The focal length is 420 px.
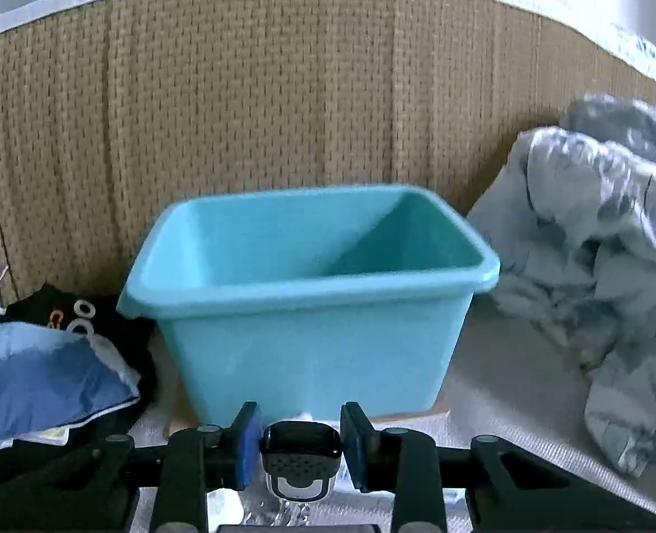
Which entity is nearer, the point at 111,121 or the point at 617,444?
the point at 617,444

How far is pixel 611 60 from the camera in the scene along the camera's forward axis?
1.761 feet

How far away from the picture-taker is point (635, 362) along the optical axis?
0.318 meters

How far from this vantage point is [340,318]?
0.274m

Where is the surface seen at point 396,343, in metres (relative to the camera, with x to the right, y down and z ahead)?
(0.050, 0.056, 0.298)

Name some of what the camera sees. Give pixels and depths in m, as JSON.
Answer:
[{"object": "small black car key fob", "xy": [302, 448], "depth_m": 0.122}, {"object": "woven panel", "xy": [249, 105], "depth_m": 0.449}, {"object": "teal bin", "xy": [311, 294], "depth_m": 0.249}]

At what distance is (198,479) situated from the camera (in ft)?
0.239

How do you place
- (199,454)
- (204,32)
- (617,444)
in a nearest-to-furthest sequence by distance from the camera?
(199,454), (617,444), (204,32)

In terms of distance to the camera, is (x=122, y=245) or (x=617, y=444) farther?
(x=122, y=245)

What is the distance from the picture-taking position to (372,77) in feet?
1.545

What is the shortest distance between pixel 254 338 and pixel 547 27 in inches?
23.98

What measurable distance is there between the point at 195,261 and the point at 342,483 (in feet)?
0.822

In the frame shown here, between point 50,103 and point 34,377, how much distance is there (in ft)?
1.017

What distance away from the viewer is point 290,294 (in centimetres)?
24.8

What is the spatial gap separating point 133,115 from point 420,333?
0.381 metres

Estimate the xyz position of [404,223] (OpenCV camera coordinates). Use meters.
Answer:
(0.079, -0.045, 0.423)

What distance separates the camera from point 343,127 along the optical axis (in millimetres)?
484

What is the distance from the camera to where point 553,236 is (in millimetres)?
408
